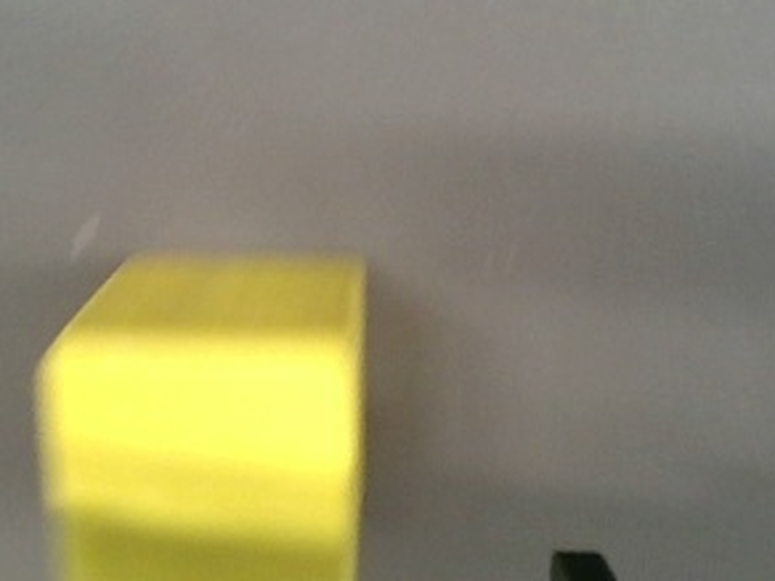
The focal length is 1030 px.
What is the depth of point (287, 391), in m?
0.160
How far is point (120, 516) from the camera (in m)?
0.165
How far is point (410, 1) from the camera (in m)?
0.193
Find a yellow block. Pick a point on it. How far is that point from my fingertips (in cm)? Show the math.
Where the fingertips would meet: pixel (257, 576), depth: about 16.4 cm
Yellow block: pixel (197, 396), depth: about 16.1 cm
Forward = object depth - fingertip depth = 16.1 - 16.4 = -0.3 cm
Right of the fingertips: about -0.9 cm
Down from the fingertips: about -2.9 cm
Total distance = sqrt(forward^2 + right^2 + down^2) = sqrt((-0.3)^2 + (-0.9)^2 + (-2.9)^2) = 3.1 cm
